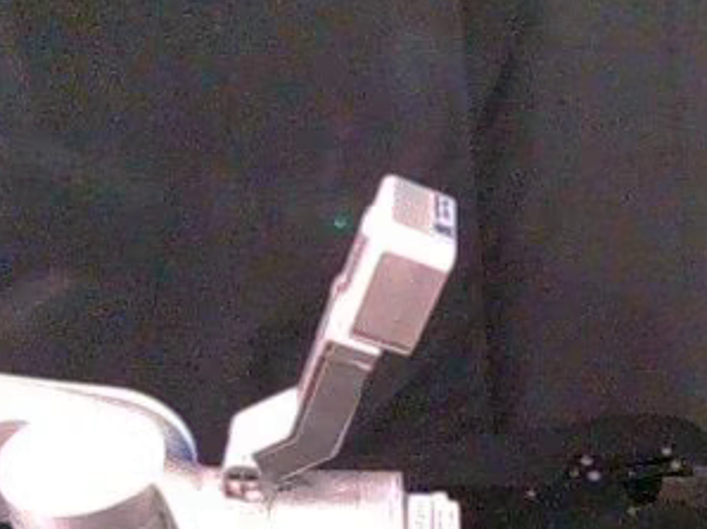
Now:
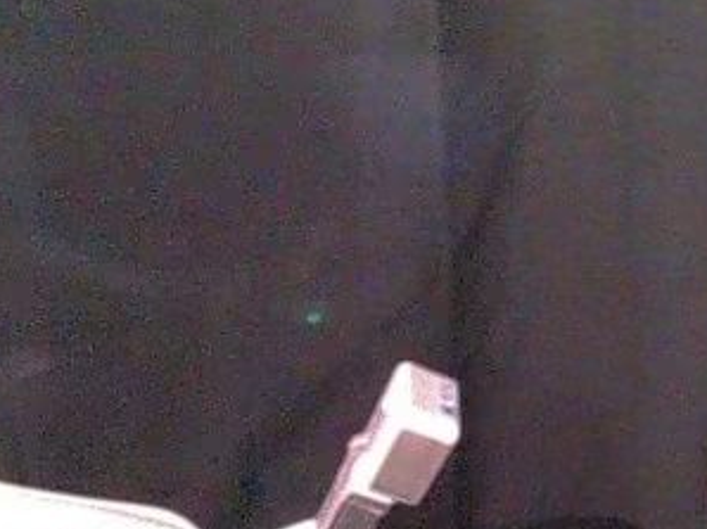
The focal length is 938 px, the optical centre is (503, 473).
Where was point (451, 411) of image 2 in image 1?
[448, 231]
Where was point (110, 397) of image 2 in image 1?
[107, 295]
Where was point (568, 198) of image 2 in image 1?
[603, 48]
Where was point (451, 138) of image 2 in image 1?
out of view
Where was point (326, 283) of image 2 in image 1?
[334, 157]
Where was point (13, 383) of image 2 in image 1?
[1, 283]
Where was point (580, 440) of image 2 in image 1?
[625, 327]
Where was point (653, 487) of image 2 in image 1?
out of view
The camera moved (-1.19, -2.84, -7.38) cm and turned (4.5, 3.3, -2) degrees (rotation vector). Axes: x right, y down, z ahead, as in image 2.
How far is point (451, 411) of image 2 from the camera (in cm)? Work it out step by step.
Same point in image 1: (448, 231)
Lens distortion: small
With the camera's turn undone = (448, 231) rotated by (-4.5, -3.3, 2) degrees = (402, 305)
Disparity in y = 305 - 411 = -106 px
Pixels from centre = 305 - 473 = -168 px
Depth = (focal length · move down - pixels from centre · move ahead) / disparity = (938 · (-2.84) - (-168) · (-7.38)) / (-106) = (-2663.92 - 1239.84) / (-106) = -3903.76 / (-106) = 36.8 cm
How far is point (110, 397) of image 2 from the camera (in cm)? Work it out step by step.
Same point in image 1: (107, 295)
Lens distortion: small
With the camera's turn undone = (107, 295) rotated by (-4.5, -3.3, 2) degrees = (52, 352)
Disparity in x = 52 - 110 = -58 px
Pixels from centre = 52 - 503 = -451 px
Depth = (focal length · move right - pixels from centre · move ahead) / disparity = (938 · (-1.19) - (-451) · (-7.38)) / (-58) = (-1116.22 - 3328.38) / (-58) = -4444.6 / (-58) = 76.6 cm
